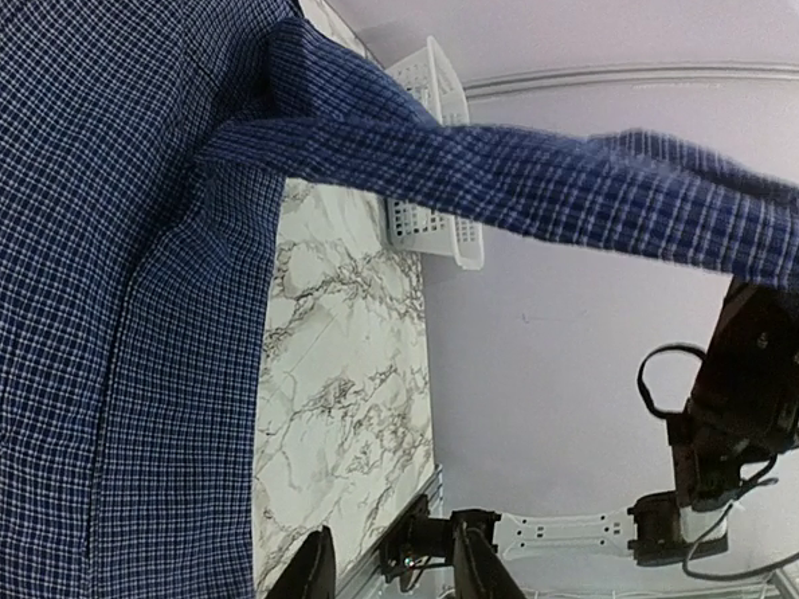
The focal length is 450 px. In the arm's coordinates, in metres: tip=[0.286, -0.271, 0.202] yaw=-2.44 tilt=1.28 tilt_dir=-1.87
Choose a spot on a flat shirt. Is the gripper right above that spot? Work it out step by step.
Flat shirt: pixel (89, 333)
Spot straight below the gripper: (20, 450)
Error right in the image: about 0.040 m
Error up in the image: about 0.057 m
Image right, in the arm's axes = (cos(yaw), sin(yaw)) = (cos(-2.44), sin(-2.44)) = (-0.764, -0.645)
Image up, in the arm's axes = (-sin(yaw), cos(yaw)) = (0.645, -0.764)
Move = error right * image right + error up * image up = 0.040 * (-0.764, -0.645) + 0.057 * (0.645, -0.764) = (0.006, -0.069) m
New position = tip + move = (0.286, -0.271) + (0.006, -0.069) = (0.292, -0.340) m
Length of the move = sqrt(0.006^2 + (-0.069)^2) = 0.069 m
Lined up (within 0.02 m)? 0.069 >= 0.02, so no
